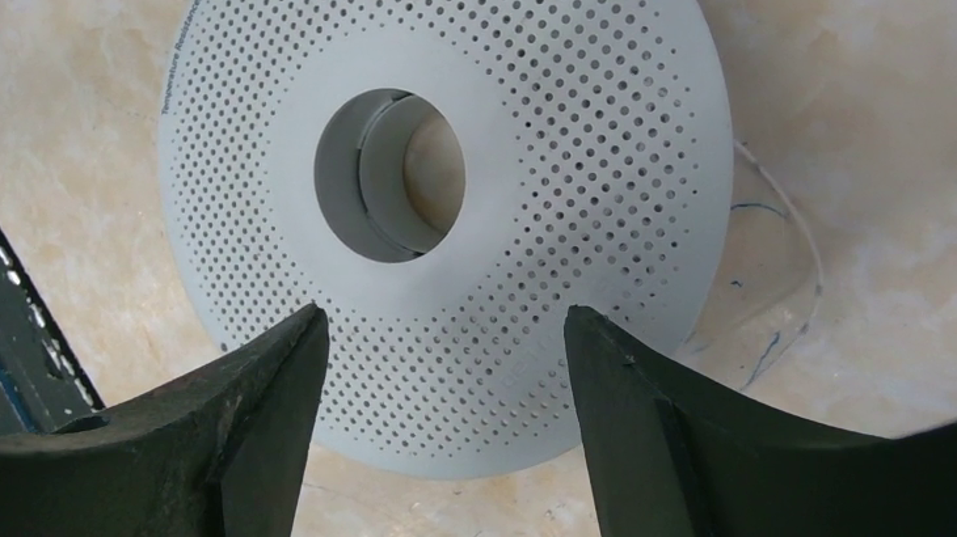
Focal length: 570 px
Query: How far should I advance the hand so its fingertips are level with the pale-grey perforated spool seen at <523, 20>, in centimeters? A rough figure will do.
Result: 6
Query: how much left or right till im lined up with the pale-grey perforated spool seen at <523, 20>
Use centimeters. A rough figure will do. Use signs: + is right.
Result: 2
